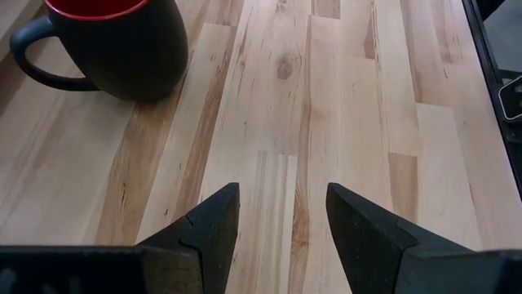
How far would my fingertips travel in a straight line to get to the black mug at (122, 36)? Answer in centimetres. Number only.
18.0
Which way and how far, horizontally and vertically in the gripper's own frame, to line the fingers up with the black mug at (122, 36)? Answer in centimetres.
11.7 left / 6.8 up
